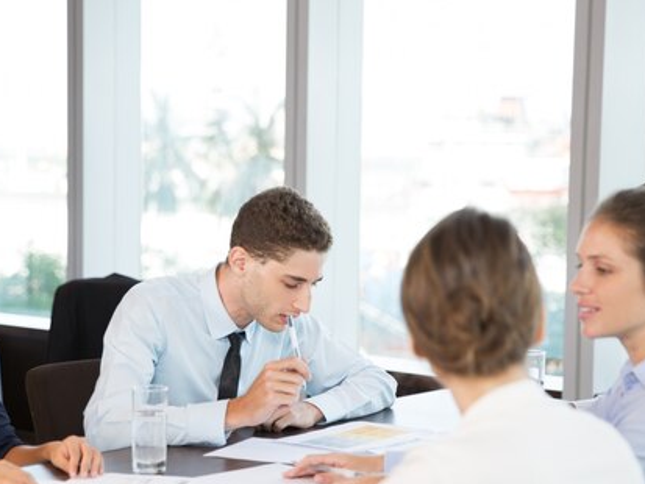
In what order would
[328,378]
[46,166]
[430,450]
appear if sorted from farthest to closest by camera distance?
[46,166] > [328,378] > [430,450]

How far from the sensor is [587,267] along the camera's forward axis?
221cm

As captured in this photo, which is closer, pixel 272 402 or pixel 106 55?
pixel 272 402

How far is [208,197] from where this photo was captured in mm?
5104

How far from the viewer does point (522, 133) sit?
4236mm

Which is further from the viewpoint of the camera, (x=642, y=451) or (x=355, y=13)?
(x=355, y=13)

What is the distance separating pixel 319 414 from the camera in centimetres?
290

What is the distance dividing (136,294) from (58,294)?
3.58ft

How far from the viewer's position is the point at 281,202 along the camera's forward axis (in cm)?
291

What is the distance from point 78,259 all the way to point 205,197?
61cm

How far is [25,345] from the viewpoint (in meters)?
5.53

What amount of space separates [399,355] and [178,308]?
1818 mm

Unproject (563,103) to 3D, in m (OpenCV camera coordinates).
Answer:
(0.76, -0.44, 4.13)

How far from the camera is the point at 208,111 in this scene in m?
5.09

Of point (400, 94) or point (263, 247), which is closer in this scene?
point (263, 247)

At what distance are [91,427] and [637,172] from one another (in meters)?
2.00

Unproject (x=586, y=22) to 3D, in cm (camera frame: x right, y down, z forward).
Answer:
(77, -64, 386)

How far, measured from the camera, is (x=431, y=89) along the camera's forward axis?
14.6 ft

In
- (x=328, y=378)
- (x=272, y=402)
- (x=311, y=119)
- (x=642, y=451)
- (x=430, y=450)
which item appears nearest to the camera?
(x=430, y=450)

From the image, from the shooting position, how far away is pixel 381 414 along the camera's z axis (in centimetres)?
307

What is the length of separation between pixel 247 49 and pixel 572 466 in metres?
3.60

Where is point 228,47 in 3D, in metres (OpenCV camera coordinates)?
(-0.36, -0.75, 5.02)

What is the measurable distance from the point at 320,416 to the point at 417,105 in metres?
1.83
